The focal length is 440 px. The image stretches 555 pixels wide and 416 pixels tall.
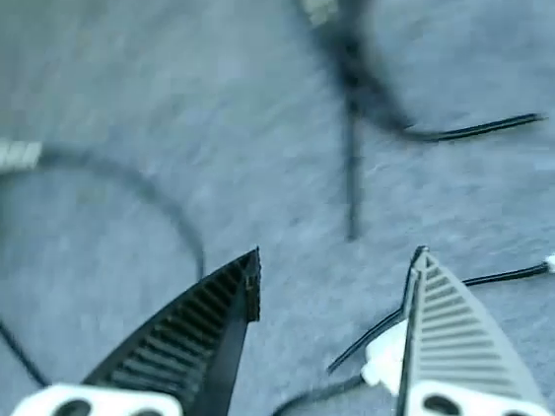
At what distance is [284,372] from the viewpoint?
0.26 m

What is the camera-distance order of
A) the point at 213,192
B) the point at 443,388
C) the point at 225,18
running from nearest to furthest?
the point at 443,388 < the point at 225,18 < the point at 213,192

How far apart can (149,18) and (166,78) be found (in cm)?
2.8

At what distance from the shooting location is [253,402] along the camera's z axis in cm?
26.6

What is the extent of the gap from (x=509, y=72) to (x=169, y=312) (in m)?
0.19

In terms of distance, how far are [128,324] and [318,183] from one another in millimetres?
137

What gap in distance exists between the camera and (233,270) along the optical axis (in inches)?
4.76

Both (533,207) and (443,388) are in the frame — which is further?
(533,207)

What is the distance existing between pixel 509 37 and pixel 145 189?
0.19m

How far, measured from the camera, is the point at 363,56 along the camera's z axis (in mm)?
208

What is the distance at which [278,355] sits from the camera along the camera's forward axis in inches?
10.05

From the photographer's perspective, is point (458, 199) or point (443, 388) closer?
point (443, 388)

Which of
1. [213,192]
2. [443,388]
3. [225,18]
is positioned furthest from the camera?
[213,192]

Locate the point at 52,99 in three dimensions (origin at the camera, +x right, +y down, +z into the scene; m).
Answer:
(-0.114, -0.055, 0.226)

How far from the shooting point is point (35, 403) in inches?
2.90

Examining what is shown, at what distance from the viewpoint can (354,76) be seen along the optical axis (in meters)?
0.21

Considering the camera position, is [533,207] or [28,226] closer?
[533,207]

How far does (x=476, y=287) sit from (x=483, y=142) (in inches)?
3.00

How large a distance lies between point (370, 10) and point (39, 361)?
0.880ft

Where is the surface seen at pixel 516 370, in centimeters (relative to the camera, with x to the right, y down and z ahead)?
(4.3, 3.0, 8.1)

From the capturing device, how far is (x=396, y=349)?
0.754 ft

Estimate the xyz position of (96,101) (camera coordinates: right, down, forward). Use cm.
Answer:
(-9.1, -5.4, 22.4)

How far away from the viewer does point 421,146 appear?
0.712 feet
